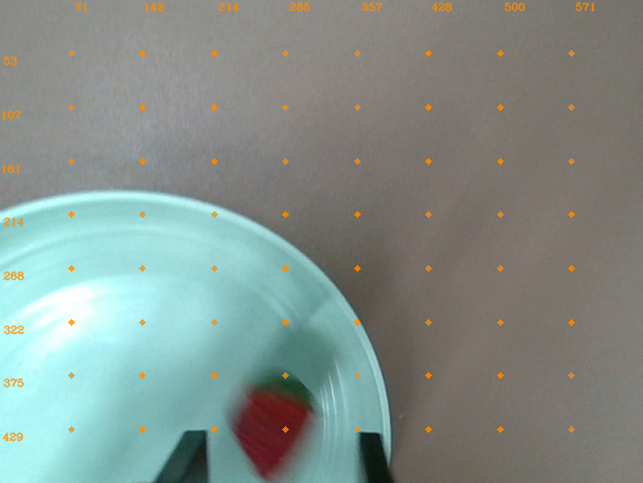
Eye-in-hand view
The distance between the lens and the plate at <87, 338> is 0.191 m.
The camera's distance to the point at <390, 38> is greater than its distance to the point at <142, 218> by 0.042 m.
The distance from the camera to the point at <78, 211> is 0.175 m.
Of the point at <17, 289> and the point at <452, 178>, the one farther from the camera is the point at <452, 178>.
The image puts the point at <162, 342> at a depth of 0.199 m.
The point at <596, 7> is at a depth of 0.255 m.
